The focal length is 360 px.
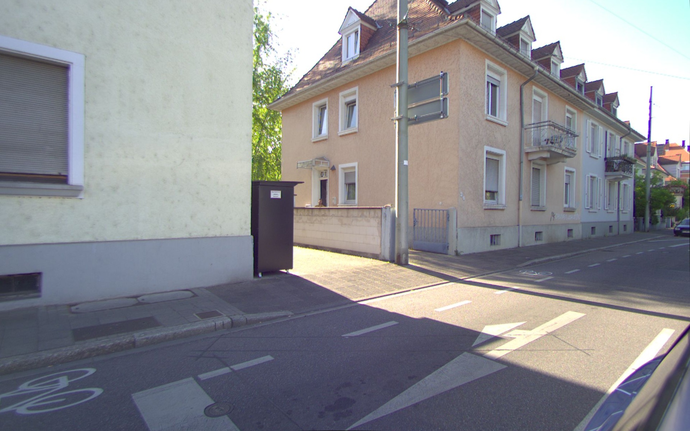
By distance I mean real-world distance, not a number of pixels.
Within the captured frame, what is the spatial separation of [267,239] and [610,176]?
999 inches

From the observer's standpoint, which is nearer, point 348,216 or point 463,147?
point 348,216

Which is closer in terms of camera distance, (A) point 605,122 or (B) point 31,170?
(B) point 31,170

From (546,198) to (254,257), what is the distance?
15165 millimetres

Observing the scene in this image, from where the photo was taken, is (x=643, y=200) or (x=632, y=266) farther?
(x=643, y=200)

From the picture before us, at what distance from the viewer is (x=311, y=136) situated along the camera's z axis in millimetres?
18707

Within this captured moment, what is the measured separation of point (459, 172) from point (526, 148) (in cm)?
535

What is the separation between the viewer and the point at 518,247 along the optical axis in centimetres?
1418

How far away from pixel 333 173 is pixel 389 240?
8.00m

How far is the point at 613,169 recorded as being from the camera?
915 inches

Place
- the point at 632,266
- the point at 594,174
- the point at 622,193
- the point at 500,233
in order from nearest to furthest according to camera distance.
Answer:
the point at 632,266 < the point at 500,233 < the point at 594,174 < the point at 622,193

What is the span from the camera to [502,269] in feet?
32.1

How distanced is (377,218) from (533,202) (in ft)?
31.0

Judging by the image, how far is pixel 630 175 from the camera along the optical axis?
80.3ft

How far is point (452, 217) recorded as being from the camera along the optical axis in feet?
39.5

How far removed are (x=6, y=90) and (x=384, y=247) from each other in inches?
323

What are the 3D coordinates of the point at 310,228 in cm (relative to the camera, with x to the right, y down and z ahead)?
(-107, 59, 1284)

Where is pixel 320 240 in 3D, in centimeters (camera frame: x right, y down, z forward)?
(-71, 97, 1241)

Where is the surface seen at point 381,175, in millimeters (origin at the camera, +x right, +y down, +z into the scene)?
(1694, -1446, 14865)

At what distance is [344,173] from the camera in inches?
665

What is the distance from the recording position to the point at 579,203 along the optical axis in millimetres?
19873

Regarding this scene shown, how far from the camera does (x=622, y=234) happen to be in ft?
76.4

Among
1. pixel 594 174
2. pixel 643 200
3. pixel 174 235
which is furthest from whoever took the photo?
pixel 643 200
